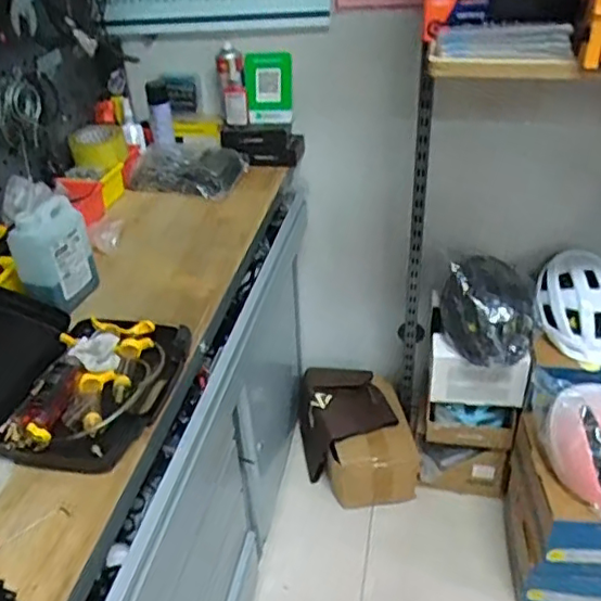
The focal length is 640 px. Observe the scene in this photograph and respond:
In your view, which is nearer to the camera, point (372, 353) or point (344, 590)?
point (344, 590)

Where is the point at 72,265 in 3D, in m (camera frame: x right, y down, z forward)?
(-0.370, -0.057, 1.032)

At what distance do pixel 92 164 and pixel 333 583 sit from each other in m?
1.129

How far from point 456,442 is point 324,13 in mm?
1099

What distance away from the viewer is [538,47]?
0.998 metres

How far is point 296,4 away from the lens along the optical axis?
1.366 metres

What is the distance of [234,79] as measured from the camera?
143.1 cm

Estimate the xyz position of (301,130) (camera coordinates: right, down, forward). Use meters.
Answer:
(0.001, -0.395, 1.480)

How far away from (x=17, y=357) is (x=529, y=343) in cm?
108.2

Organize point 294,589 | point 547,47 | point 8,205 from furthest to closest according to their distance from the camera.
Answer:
1. point 294,589
2. point 8,205
3. point 547,47

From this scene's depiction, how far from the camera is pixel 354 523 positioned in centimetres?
167.9

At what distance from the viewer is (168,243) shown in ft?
4.287

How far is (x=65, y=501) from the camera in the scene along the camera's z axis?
751mm

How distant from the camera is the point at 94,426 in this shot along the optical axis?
0.808 metres

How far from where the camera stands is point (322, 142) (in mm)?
1489

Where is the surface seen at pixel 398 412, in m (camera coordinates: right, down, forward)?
(0.287, 0.328, 1.860)

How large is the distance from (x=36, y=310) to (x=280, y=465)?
3.000 feet

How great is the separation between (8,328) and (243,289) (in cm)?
51.0

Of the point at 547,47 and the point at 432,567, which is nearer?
the point at 547,47

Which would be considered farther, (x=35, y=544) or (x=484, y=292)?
(x=484, y=292)

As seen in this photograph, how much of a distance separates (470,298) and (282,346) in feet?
2.015

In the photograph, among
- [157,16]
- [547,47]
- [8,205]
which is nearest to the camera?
[547,47]

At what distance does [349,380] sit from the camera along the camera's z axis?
1.874 m
